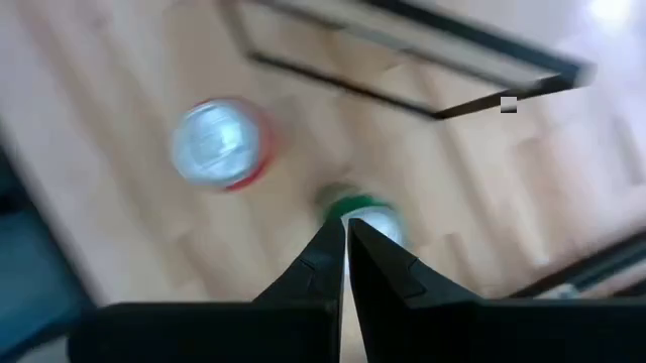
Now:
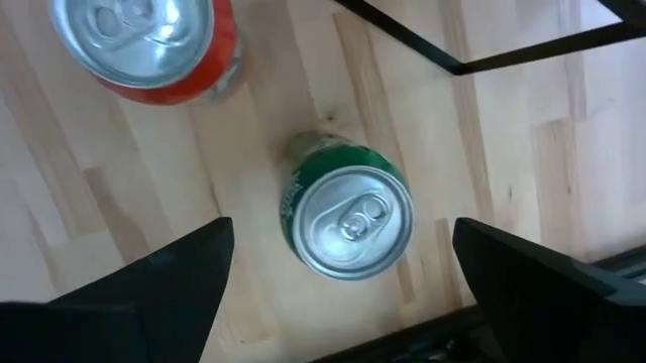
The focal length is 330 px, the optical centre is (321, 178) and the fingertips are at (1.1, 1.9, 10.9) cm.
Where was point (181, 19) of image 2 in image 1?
[243, 141]
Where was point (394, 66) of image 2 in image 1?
[385, 124]
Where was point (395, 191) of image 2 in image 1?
[393, 219]
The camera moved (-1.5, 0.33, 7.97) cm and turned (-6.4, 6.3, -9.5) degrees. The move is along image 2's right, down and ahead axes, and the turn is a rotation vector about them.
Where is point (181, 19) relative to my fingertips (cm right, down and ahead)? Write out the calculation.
Same point in image 1: (243, 141)
Lens distortion: small
Corrected for the turn = (243, 141) rotated by (6.4, -6.3, 9.5) degrees = (212, 85)
Disparity in y = 85 - 19 = 66 px
Pixels from centre = 85 - 178 = -93 px
Depth = (focal length · move down - pixels from centre · move ahead) / disparity = (330 · 0.33 - (-93) · 7.97) / 66 = (108.9 - (-741.21)) / 66 = 850.11 / 66 = 12.9 cm
Right of the camera = (x - centre x) · depth / focal length = (181 - 321) · 12.9 / 330 = -5.5 cm
Down from the camera = (y - centre y) · depth / focal length = (19 - 178) · 12.9 / 330 = -6.2 cm
Offset = (right, down, depth) - fingertips = (-5.5, -6.2, 12.9) - (1.1, 1.9, 10.9) = (-6.6, -8.1, 2.0) cm
Would the fingertips close on that exact spot? no
